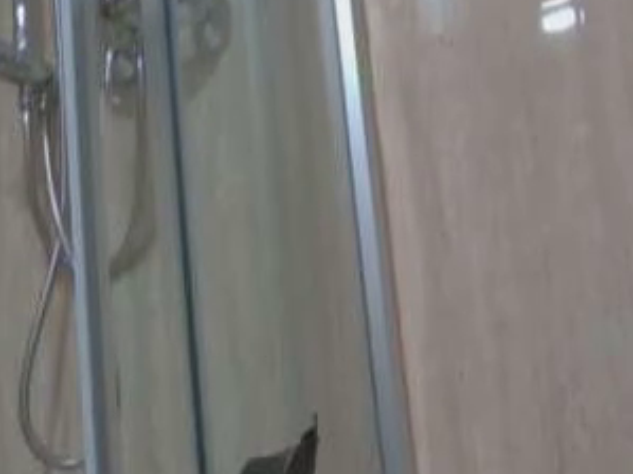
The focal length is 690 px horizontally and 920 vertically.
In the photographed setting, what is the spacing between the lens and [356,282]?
0.82 m

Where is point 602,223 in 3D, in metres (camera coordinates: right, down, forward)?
(0.332, -0.013, 0.760)

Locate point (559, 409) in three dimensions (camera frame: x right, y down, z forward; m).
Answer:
(0.275, 0.148, 0.748)

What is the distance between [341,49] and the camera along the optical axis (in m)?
0.89

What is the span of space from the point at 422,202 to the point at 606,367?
270mm

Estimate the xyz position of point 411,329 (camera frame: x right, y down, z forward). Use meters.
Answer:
(0.116, 0.084, 0.834)

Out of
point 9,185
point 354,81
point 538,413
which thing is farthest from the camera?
point 9,185

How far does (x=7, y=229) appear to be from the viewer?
114.3cm

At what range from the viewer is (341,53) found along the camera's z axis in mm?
889

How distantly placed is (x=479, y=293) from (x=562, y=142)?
0.17 m

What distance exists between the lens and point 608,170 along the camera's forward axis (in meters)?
0.77

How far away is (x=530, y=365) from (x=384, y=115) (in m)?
0.30

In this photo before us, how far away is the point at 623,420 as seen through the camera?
717mm

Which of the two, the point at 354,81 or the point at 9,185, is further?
the point at 9,185

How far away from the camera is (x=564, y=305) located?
2.508 ft

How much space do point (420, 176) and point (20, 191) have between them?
626mm

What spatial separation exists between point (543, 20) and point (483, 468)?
0.42 metres

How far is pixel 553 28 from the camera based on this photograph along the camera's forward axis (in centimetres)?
81.7

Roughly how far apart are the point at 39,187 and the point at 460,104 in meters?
0.64

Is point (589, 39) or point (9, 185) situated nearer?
point (589, 39)

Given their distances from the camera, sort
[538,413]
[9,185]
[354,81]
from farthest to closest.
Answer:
[9,185]
[354,81]
[538,413]

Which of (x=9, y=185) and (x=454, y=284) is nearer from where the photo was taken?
(x=454, y=284)

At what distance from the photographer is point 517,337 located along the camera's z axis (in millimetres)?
781
